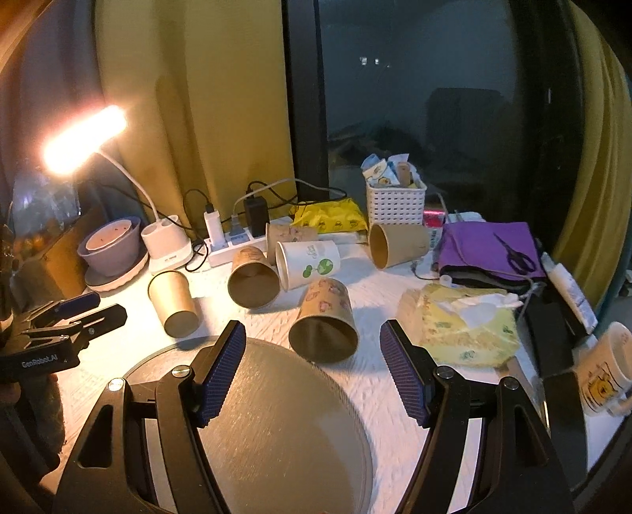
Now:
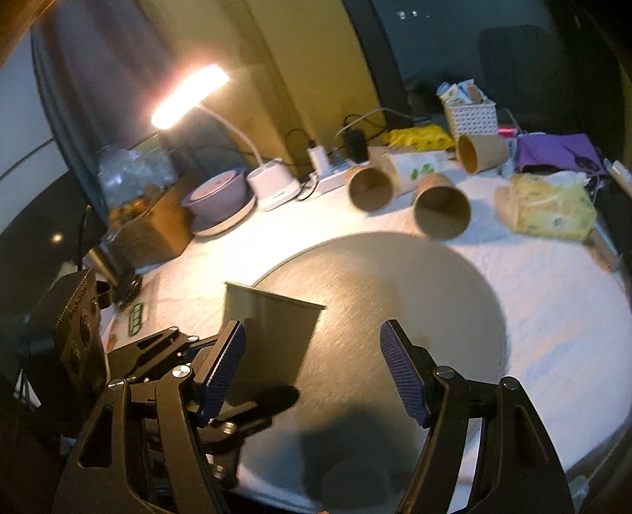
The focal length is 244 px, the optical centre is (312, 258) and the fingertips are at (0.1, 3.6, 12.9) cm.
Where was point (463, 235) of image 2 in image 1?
[349, 359]
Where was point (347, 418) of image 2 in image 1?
out of view
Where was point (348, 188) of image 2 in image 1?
[226, 281]
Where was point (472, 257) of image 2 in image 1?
[352, 390]
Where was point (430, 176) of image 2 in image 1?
[322, 284]
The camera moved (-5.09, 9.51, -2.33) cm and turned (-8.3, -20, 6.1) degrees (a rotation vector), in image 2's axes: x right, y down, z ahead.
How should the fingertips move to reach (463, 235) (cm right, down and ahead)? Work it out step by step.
Match in image 1: (349, 359)
Lens distortion: too large to triangulate
Depth ≈ 26.0 cm
Right of the camera ≈ 18.7 cm
Down from the camera ≈ -2.8 cm
Offset = (right, down, depth) − fingertips = (18.7, -2.8, 26.0) − (0.1, 3.6, 12.9) = (18.6, -6.4, 13.1) cm
Between the fingers? no
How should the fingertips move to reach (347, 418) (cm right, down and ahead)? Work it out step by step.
Match in image 1: out of view, so can't triangulate
Depth ≈ 16.2 cm
Right of the camera ≈ 2.8 cm
Down from the camera ≈ 12.7 cm
Offset = (right, down, depth) − fingertips = (2.8, 12.7, 16.2) − (0.1, 3.6, 12.9) = (2.7, 9.1, 3.3) cm
Between the fingers? no
